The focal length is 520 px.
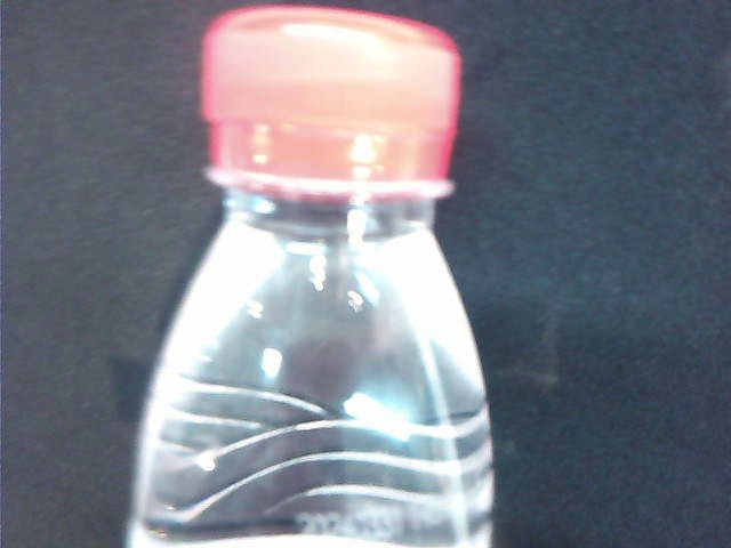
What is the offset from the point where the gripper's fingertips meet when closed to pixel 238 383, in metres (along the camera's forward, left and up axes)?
(0.018, 0.020, 0.013)

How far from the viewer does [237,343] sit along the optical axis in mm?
112

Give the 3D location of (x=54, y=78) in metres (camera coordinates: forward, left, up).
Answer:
(0.114, 0.069, 0.042)

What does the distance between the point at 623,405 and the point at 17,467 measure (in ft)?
0.541

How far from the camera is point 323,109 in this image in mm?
92

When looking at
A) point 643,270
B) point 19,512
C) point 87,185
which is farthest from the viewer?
point 19,512

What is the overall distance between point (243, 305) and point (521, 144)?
6.4 cm

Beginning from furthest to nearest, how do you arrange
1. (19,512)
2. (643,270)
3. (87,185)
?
(19,512) → (87,185) → (643,270)

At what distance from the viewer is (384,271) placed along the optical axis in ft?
0.344

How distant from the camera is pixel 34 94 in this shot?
0.381 ft

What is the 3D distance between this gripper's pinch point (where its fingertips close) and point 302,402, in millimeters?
18

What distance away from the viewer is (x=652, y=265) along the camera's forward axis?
0.097 m

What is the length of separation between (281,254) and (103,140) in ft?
0.161

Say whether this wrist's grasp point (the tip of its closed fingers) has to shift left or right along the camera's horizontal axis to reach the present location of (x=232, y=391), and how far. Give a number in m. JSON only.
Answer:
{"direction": "left", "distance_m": 0.022}

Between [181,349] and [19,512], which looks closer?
[181,349]

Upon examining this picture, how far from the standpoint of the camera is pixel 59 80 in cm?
11.4

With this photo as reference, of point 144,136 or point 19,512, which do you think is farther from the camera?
point 19,512

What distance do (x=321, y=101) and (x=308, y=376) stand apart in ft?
0.180

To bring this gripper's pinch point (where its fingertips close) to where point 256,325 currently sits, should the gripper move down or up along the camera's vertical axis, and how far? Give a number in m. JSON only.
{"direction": "up", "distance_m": 0.026}

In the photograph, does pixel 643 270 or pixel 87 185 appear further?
pixel 87 185

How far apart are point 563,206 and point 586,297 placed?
0.062 ft

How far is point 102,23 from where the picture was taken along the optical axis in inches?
4.25

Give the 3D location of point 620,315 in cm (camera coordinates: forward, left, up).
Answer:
(10.2, -4.8, -0.8)

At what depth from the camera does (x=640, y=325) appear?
101 millimetres

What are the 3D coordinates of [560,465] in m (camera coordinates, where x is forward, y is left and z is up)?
(0.114, -0.041, -0.042)

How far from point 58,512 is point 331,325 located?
0.115 metres

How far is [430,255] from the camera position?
10.3cm
